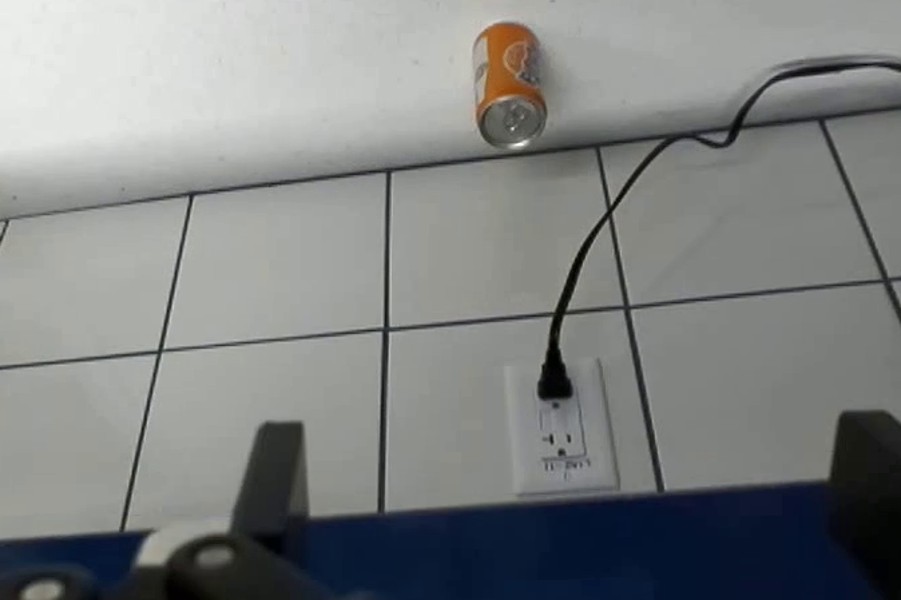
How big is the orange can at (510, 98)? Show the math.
Real span ≈ 10.6 cm
Endpoints: (506, 21), (513, 148)
Span in the image = sqrt((513 - 506)^2 + (148 - 21)^2) = 127 px
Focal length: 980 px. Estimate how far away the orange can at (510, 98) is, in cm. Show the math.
Distance = focal length * real span / span in the image = 980 * 10.6 / 127 = 81.8 cm
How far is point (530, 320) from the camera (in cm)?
78.7
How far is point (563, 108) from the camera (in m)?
0.876
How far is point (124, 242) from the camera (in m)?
0.945
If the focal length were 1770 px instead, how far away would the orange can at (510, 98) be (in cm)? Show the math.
Distance = focal length * real span / span in the image = 1770 * 10.6 / 127 = 147.7 cm
